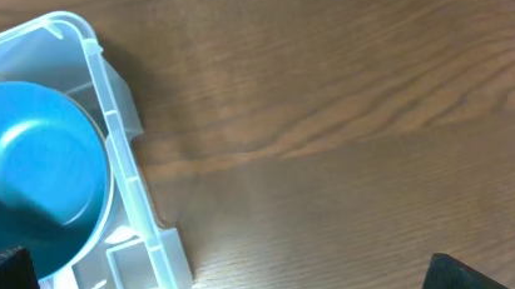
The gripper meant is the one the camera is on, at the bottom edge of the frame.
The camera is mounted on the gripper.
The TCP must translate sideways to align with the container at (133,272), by 9.3 cm to the left.
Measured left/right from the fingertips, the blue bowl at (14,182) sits 20.6 cm to the left.
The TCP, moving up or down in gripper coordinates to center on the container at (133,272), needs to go 22.7 cm down.
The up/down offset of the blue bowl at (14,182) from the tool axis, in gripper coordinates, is 13.5 cm down.
